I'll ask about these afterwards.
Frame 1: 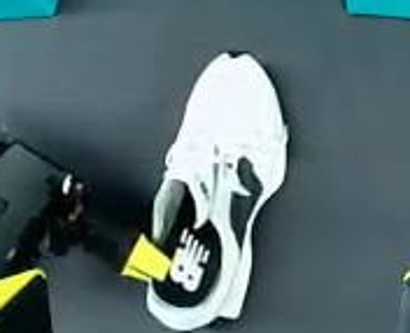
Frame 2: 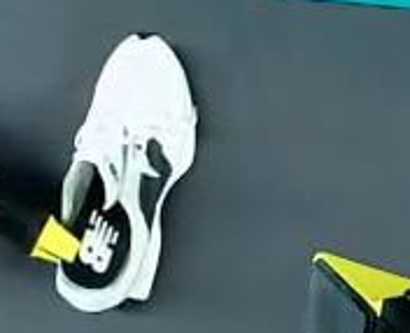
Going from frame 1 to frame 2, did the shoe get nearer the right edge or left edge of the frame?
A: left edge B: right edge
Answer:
A
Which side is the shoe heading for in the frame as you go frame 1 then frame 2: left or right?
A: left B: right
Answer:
A
